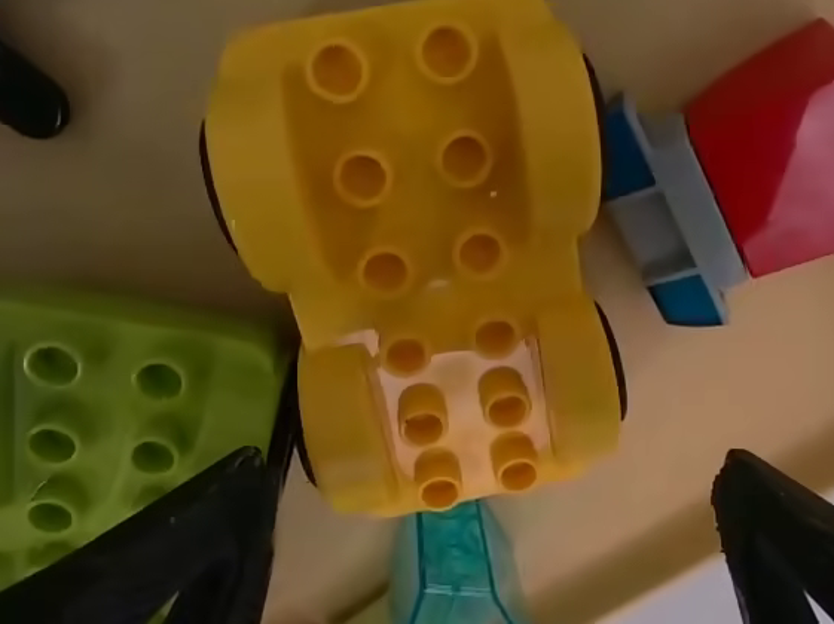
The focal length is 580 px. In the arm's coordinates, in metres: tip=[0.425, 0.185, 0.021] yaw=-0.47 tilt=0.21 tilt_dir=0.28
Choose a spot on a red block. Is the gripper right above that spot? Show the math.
Red block: pixel (794, 132)
Going straight down, the gripper lands at: (477, 425)
Gap right in the image ≈ 0.055 m
Gap up in the image ≈ 0.054 m
Image right, in the arm's axes = (cos(yaw), sin(yaw)) = (cos(-0.47), sin(-0.47)) = (0.892, -0.453)
Image up, in the arm's axes = (-sin(yaw), cos(yaw)) = (0.453, 0.892)
Move = gap right * image right + gap up * image up = 0.055 * (0.892, -0.453) + 0.054 * (0.453, 0.892) = (0.074, 0.023) m
Target = tip + move = (0.425, 0.185) + (0.074, 0.023) = (0.499, 0.208) m
Distance to move = sqrt(0.074^2 + 0.023^2) = 0.077 m
Lined up (within 0.02 m)? 0.077 >= 0.02, so no
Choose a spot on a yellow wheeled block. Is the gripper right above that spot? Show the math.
Yellow wheeled block: pixel (405, 152)
Going straight down, the gripper lands at: (477, 425)
Gap right in the image ≈ -0.011 m
Gap up in the image ≈ 0.052 m
Image right, in the arm's axes = (cos(yaw), sin(yaw)) = (cos(-0.47), sin(-0.47)) = (0.892, -0.453)
Image up, in the arm's axes = (-sin(yaw), cos(yaw)) = (0.453, 0.892)
Move = gap right * image right + gap up * image up = -0.011 * (0.892, -0.453) + 0.052 * (0.453, 0.892) = (0.014, 0.051) m
Target = tip + move = (0.425, 0.185) + (0.014, 0.051) = (0.439, 0.236) m
Distance to move = sqrt(0.014^2 + 0.051^2) = 0.053 m
Lined up (within 0.02 m)? 0.053 >= 0.02, so no
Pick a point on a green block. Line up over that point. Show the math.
Green block: pixel (127, 394)
Going straight down, the gripper lands at: (477, 425)
Gap right in the image ≈ -0.061 m
Gap up in the image ≈ 0.012 m
Image right, in the arm's axes = (cos(yaw), sin(yaw)) = (cos(-0.47), sin(-0.47)) = (0.892, -0.453)
Image up, in the arm's axes = (-sin(yaw), cos(yaw)) = (0.453, 0.892)
Move = gap right * image right + gap up * image up = -0.061 * (0.892, -0.453) + 0.012 * (0.453, 0.892) = (-0.049, 0.038) m
Target = tip + move = (0.425, 0.185) + (-0.049, 0.038) = (0.376, 0.223) m
Distance to move = sqrt((-0.049)^2 + 0.038^2) = 0.062 m
Already lined up (within 0.02 m)? 0.062 >= 0.02, so no
